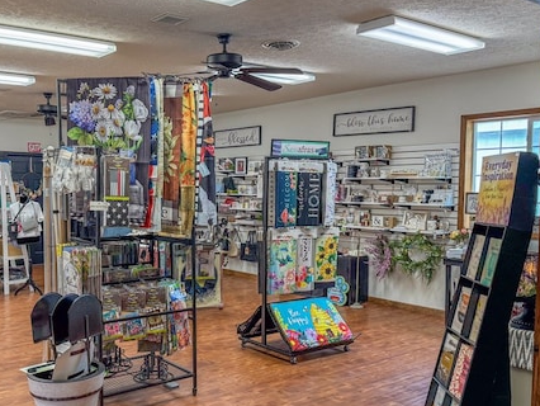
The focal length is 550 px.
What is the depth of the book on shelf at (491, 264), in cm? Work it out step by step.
Endpoints: (496, 238), (484, 285)
Real span ≈ 19.9 cm
Span in the image = √((496 − 484)² + (285 − 238)²) = 49 px
Distance from the camera = focal length × real span ÷ span in the image = 550 × 19.9 ÷ 49 = 223.4 cm
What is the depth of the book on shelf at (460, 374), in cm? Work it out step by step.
Endpoints: (468, 344), (454, 397)
Real span ≈ 22.6 cm
Span in the image = √((468 − 454)² + (397 − 344)²) = 55 px
Distance from the camera = focal length × real span ÷ span in the image = 550 × 22.6 ÷ 55 = 226.0 cm
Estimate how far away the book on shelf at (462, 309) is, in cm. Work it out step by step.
Endpoints: (468, 286), (454, 331)
Real span ≈ 20.6 cm
Span in the image = √((468 − 454)² + (331 − 286)²) = 47 px
Distance from the camera = focal length × real span ÷ span in the image = 550 × 20.6 ÷ 47 = 241.1 cm
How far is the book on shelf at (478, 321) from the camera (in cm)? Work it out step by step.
Endpoints: (484, 294), (471, 343)
Real span ≈ 20.3 cm
Span in the image = √((484 − 471)² + (343 − 294)²) = 51 px
Distance from the camera = focal length × real span ÷ span in the image = 550 × 20.3 ÷ 51 = 218.9 cm
